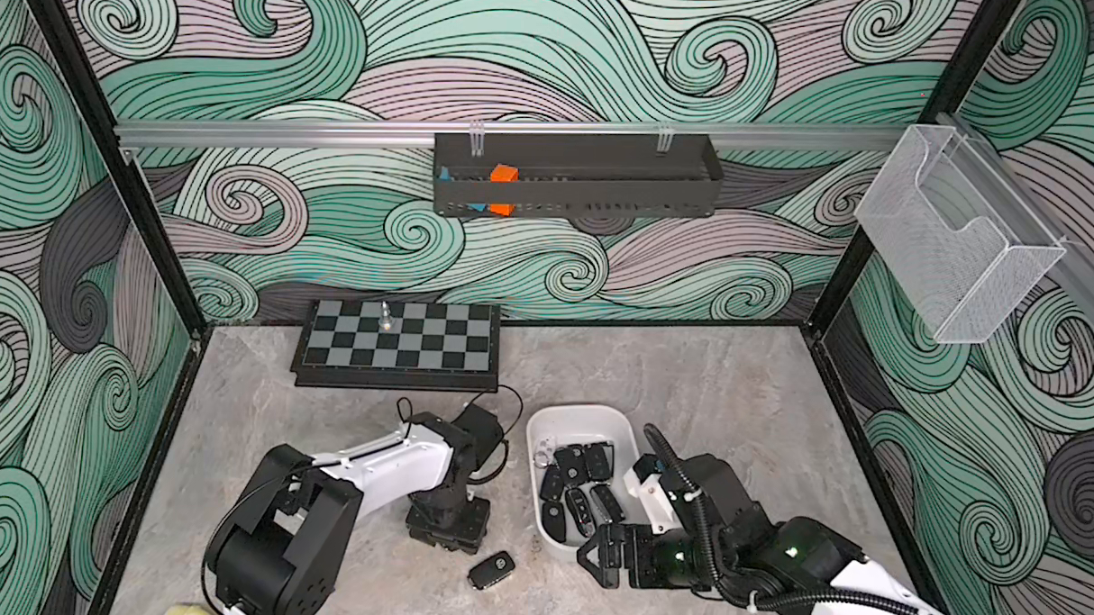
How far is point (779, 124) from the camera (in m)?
0.975
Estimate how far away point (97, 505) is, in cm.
96.8
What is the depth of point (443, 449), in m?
0.696
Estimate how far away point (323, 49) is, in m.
0.894
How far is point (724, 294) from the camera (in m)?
1.238
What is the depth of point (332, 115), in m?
0.961
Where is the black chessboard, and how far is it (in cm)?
(343, 344), 116.8 cm
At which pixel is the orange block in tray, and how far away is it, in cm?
(500, 173), 88.0 cm
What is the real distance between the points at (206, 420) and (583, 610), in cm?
67.8
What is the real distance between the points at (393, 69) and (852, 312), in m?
0.887
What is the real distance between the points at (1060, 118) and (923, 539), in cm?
59.7
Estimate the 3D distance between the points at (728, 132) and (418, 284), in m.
0.569
